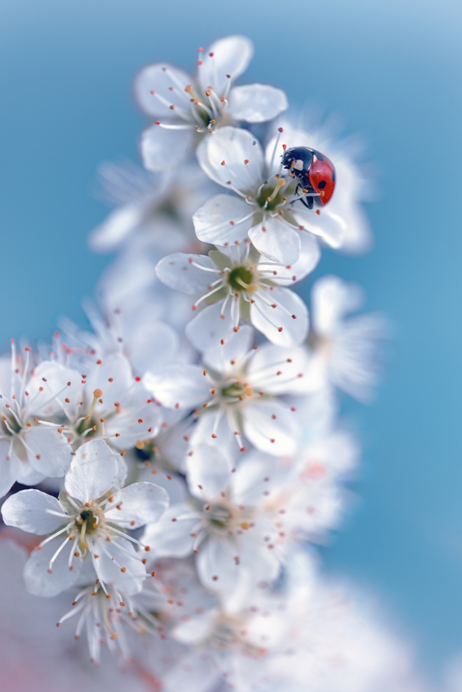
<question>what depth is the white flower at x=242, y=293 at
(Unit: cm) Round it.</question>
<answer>That's 7 cm.</answer>
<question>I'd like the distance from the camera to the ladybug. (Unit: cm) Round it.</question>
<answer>Estimated at 7 cm.</answer>
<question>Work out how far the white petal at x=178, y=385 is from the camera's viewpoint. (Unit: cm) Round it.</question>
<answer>That's 8 cm.</answer>
